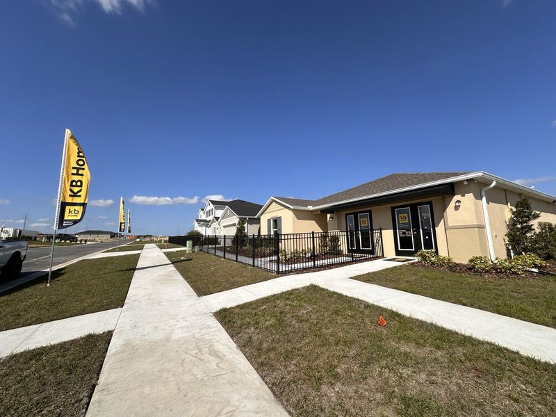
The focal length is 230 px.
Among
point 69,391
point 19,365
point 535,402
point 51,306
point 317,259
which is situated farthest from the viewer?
point 317,259

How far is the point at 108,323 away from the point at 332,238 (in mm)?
11031

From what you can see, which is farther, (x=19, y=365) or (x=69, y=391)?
(x=19, y=365)

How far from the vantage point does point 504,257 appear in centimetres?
968

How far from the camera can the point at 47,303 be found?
6.05 m

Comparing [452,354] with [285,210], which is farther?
[285,210]

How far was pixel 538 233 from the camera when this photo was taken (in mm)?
9891

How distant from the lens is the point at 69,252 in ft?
75.4

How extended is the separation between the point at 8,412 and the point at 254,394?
8.08ft

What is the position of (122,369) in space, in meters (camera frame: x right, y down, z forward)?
(-2.05, 2.12, 3.07)

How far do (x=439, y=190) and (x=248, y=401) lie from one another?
9924mm

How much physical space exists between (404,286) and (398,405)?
4.66 metres

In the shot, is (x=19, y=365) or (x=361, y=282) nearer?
(x=19, y=365)

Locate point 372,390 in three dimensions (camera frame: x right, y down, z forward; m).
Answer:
(1.03, 1.98, 2.53)

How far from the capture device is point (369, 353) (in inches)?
126

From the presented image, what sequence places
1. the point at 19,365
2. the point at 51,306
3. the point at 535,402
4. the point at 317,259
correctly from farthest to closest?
the point at 317,259 → the point at 51,306 → the point at 19,365 → the point at 535,402

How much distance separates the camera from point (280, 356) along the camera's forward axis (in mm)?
3299

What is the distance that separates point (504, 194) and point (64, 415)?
1540cm

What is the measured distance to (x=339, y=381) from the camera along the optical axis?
2.71m

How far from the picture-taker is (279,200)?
17.3 m

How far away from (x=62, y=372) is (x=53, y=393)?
468mm

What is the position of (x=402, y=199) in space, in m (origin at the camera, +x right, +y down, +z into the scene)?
(5.69, -0.40, 10.65)

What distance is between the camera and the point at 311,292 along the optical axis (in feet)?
19.5
